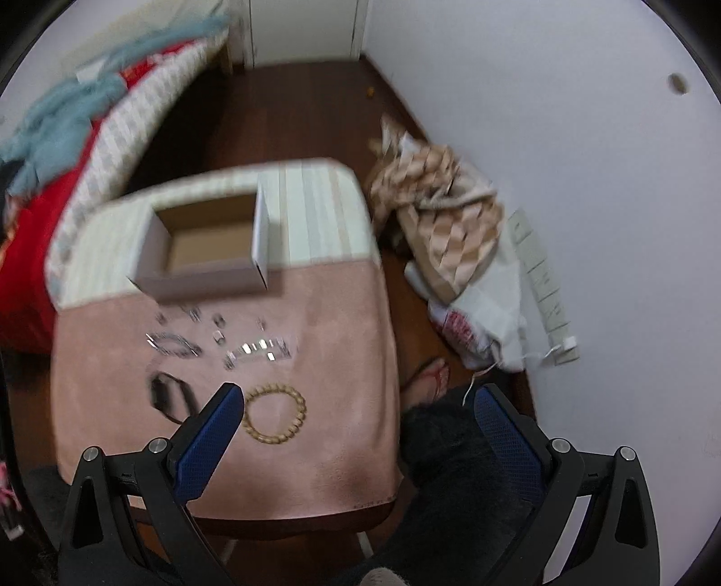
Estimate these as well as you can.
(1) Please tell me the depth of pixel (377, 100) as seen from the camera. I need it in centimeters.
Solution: About 130.9 cm.
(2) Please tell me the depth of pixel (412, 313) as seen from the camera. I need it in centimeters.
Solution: About 83.3 cm.
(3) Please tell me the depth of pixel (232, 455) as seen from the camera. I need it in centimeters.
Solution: About 28.3 cm.
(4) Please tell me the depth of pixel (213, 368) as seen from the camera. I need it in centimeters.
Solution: About 31.8 cm.
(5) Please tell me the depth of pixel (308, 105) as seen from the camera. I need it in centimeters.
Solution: About 124.1 cm.
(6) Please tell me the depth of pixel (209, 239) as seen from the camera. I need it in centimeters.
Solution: About 38.0 cm.
